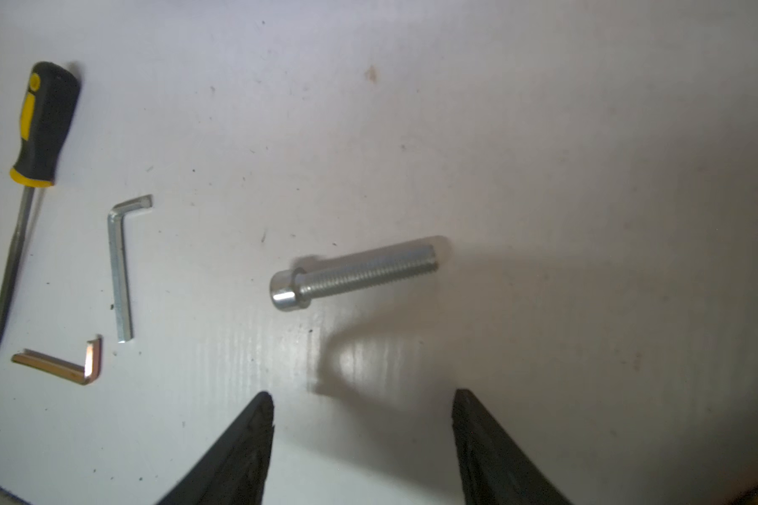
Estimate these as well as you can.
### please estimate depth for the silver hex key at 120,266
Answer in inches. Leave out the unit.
5.5

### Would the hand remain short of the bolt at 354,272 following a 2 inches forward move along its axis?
No

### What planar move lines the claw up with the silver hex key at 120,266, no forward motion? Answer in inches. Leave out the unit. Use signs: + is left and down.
[4.7, -0.6]

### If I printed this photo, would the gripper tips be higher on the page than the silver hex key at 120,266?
No

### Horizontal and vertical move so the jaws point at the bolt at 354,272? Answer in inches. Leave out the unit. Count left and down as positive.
[0.1, -1.2]

